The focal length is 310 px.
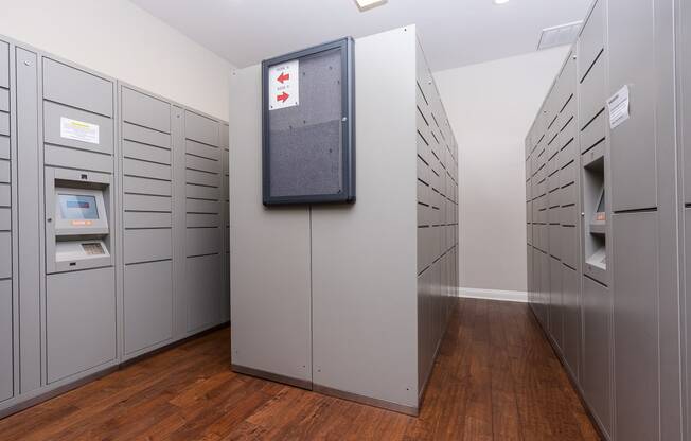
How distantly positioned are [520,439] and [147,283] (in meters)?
2.49

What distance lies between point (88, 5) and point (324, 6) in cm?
188

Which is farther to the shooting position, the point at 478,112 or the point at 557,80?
the point at 478,112

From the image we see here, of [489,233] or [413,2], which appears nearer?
[413,2]

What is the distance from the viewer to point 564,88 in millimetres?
1934

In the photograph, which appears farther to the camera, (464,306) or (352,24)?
(464,306)

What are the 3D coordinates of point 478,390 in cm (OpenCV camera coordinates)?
(78, 100, 182)

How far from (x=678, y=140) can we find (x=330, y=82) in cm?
143

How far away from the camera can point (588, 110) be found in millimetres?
1507

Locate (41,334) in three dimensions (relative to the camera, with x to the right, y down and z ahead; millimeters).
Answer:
(-1692, 635, 1724)

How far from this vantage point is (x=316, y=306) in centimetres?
181

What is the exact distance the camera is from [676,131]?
0.86 m

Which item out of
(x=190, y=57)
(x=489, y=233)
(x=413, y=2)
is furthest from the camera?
(x=489, y=233)

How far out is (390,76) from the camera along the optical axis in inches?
63.1

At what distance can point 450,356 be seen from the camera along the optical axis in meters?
2.29

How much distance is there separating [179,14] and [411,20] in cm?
219

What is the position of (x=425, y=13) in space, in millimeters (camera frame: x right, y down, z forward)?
(741, -1918, 2863)

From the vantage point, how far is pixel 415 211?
61.6 inches

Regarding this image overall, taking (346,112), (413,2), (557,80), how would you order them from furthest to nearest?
(413,2), (557,80), (346,112)

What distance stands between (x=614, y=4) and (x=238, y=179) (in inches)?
79.4

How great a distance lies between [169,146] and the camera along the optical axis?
2.43 m

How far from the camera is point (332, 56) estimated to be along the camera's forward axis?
5.58ft

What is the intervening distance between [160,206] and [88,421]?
1.40 meters
